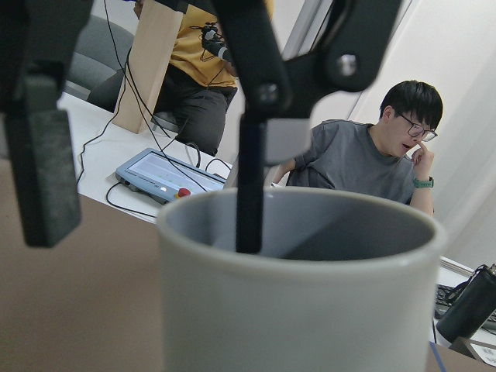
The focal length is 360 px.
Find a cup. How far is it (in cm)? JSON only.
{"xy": [335, 294], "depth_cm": 8.4}
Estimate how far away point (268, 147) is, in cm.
10.6
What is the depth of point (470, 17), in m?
2.10
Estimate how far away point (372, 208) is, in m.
0.14
